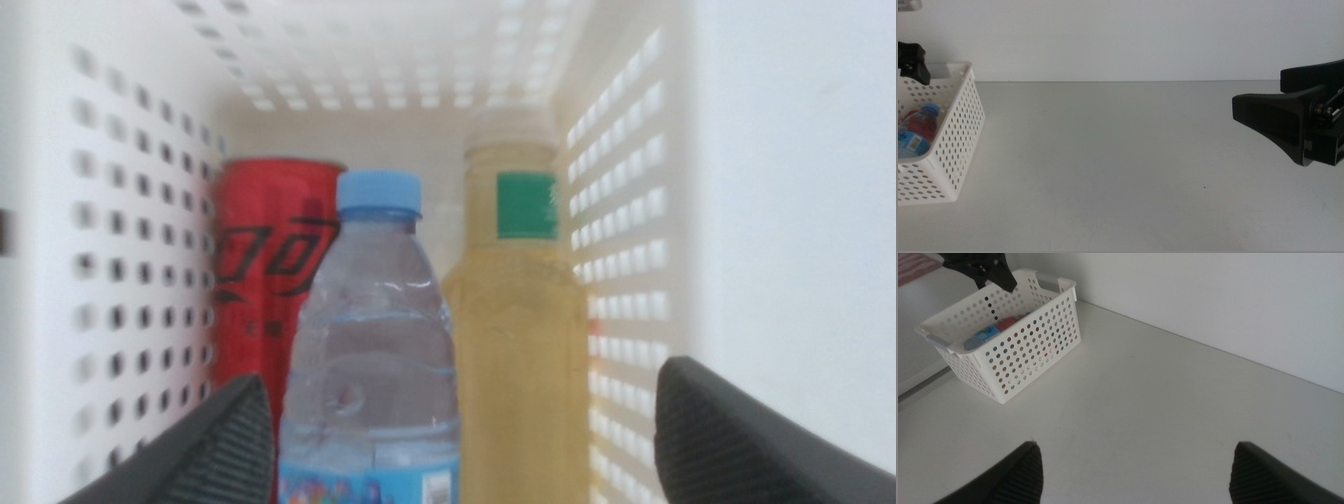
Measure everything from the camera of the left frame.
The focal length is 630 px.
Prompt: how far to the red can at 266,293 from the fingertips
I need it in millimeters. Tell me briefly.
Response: Measured from the fingertips, the red can at 266,293 is 161 millimetres away.

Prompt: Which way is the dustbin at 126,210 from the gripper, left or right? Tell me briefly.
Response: Relative to my fingers, the dustbin at 126,210 is on my left.

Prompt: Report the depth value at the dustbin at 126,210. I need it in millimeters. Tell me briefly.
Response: The dustbin at 126,210 appears at a camera distance of 217 millimetres.

